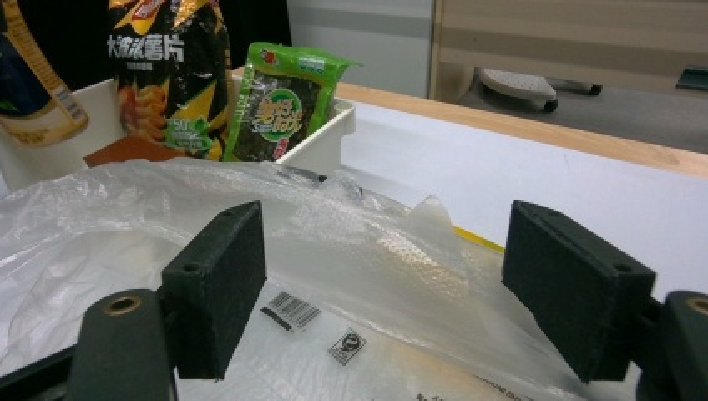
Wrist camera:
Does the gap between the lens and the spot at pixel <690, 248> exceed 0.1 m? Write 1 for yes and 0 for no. 1
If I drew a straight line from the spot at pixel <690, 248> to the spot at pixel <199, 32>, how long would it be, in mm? 454 mm
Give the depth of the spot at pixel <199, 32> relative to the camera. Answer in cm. 33.8 cm
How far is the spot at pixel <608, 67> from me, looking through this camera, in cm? 118.8 cm
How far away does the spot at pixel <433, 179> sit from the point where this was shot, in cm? 36.5 cm
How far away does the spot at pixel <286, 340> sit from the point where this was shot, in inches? 9.2 in
